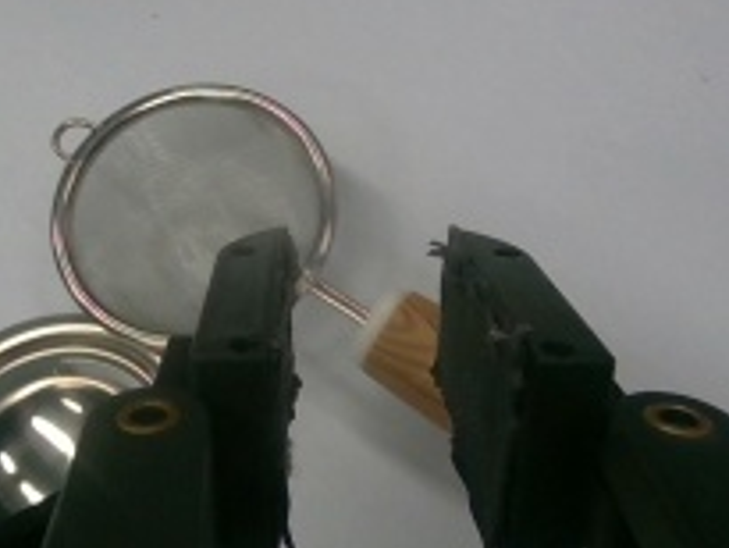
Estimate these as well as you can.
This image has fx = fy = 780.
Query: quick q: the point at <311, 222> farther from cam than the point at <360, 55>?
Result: No
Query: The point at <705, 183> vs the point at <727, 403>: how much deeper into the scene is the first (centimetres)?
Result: 3.0 centimetres
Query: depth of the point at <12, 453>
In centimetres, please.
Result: 17.0 centimetres
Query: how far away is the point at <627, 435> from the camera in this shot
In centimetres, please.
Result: 7.1 centimetres
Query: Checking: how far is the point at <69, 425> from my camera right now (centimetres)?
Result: 17.3 centimetres
